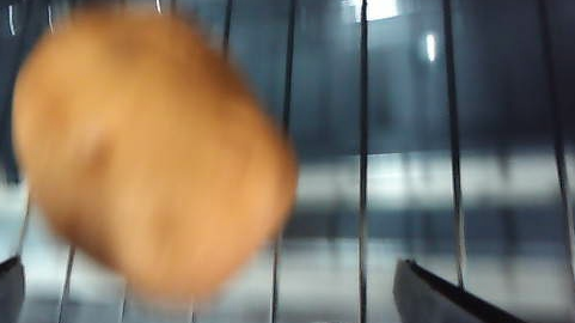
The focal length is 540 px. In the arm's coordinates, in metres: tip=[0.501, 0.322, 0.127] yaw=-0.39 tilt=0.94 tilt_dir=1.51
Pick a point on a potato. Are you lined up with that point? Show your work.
Potato: pixel (152, 151)
Where the gripper would land if it went straight down: (219, 271)
Error right in the image ≈ 0.005 m, after correcting for the viewing angle (in raw pixels, the point is left of the landing spot)
Error up in the image ≈ 0.010 m
Image right, in the arm's axes = (cos(yaw), sin(yaw)) = (cos(-0.39), sin(-0.39)) = (0.925, -0.380)
Image up, in the arm's axes = (-sin(yaw), cos(yaw)) = (0.380, 0.925)
Move = error right · image right + error up · image up = 0.005 · (0.925, -0.380) + 0.010 · (0.380, 0.925) = (0.008, 0.007) m
New position = tip + move = (0.501, 0.322) + (0.008, 0.007) = (0.509, 0.329) m
Length of the move = √(0.008² + 0.007²) = 0.011 m
Lined up (within 0.02 m)? 0.011 < 0.02, so yes
